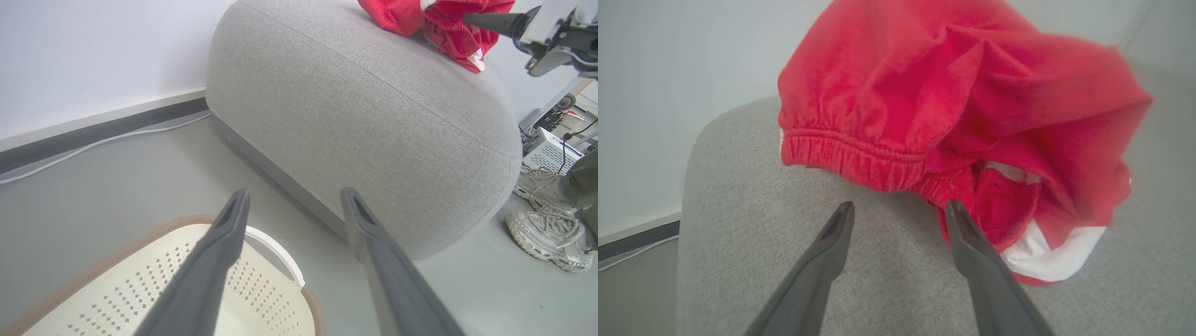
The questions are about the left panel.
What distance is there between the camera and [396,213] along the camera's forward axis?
1.063 ft

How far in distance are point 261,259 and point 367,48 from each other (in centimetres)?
31.9

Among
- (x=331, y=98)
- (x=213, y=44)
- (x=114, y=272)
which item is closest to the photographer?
(x=114, y=272)

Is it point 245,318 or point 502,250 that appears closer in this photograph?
point 245,318

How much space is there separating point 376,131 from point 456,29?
0.212 meters

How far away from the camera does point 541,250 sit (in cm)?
62.3

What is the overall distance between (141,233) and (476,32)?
2.064 ft

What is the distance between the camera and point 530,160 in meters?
1.055

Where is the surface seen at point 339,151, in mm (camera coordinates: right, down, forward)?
(59, -38, 338)

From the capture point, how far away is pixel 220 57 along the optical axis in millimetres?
405

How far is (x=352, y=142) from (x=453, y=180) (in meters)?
0.134

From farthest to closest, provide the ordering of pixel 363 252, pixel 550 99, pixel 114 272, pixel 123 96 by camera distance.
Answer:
pixel 550 99 > pixel 123 96 > pixel 114 272 > pixel 363 252

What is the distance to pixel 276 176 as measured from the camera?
45.2cm

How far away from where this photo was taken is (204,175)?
0.513m

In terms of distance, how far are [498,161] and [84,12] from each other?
64.0 cm

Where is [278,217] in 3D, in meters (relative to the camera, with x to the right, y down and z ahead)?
(-0.047, 0.090, 0.501)

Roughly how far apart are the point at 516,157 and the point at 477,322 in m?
0.386

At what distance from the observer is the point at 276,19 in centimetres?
34.7

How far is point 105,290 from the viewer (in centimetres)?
22.9

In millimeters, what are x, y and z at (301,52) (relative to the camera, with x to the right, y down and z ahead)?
(2, -181, 328)

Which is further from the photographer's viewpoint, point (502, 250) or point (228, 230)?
point (502, 250)

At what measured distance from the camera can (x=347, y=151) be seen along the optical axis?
33.2 centimetres

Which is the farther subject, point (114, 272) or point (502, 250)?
point (502, 250)
